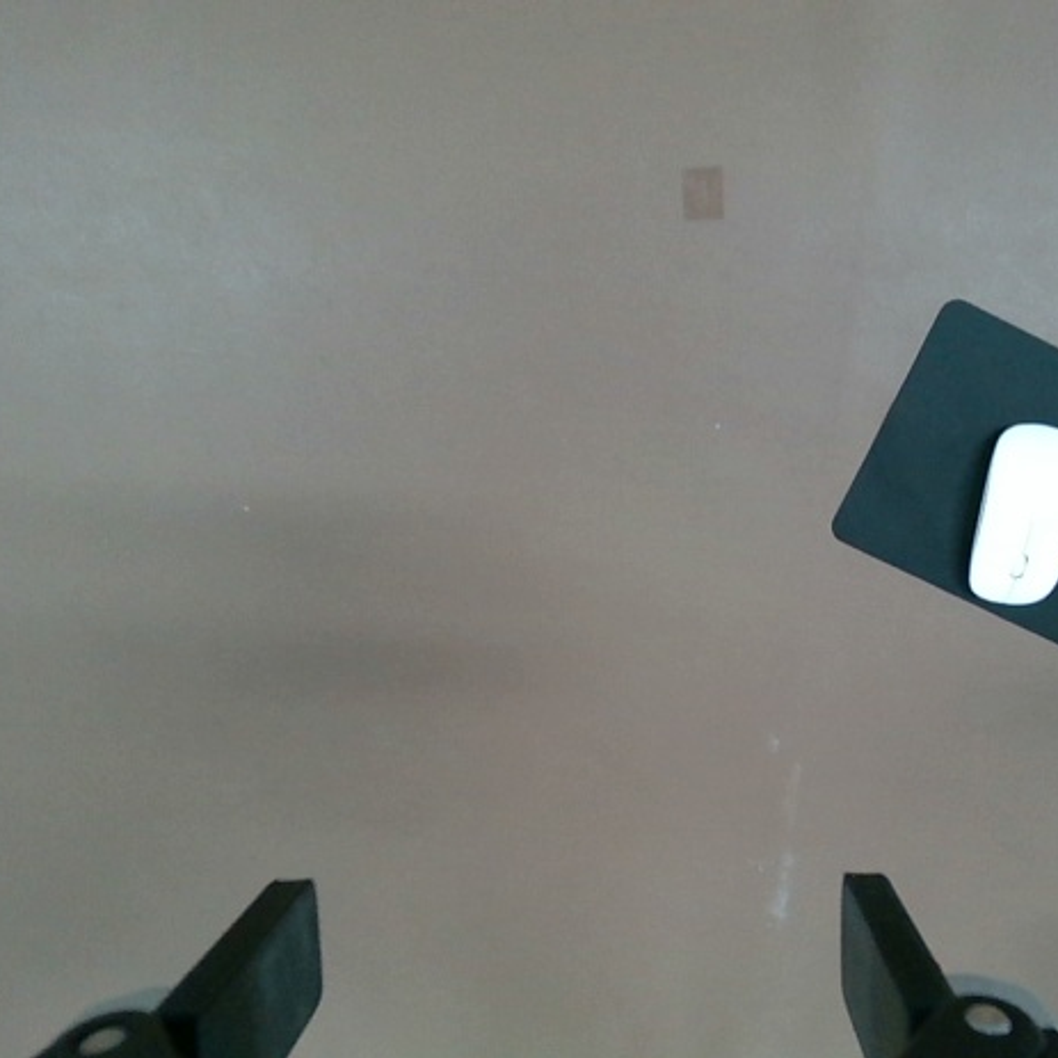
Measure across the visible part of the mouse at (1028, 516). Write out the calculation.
Actual span ≈ 11.1 cm
Edges: (1011, 604), (1047, 425)
Apparent span = sqrt((1047 - 1011)^2 + (604 - 425)^2) = 183 px
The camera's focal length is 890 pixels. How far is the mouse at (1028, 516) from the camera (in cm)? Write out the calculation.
Distance = focal length * actual span / apparent span = 890 * 11.1 / 183 = 54.0 cm
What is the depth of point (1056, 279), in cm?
52.9
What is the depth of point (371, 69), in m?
0.515
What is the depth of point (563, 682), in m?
0.587
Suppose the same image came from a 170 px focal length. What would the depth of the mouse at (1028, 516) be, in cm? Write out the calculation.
Distance = focal length * actual span / apparent span = 170 * 11.1 / 183 = 10.3 cm
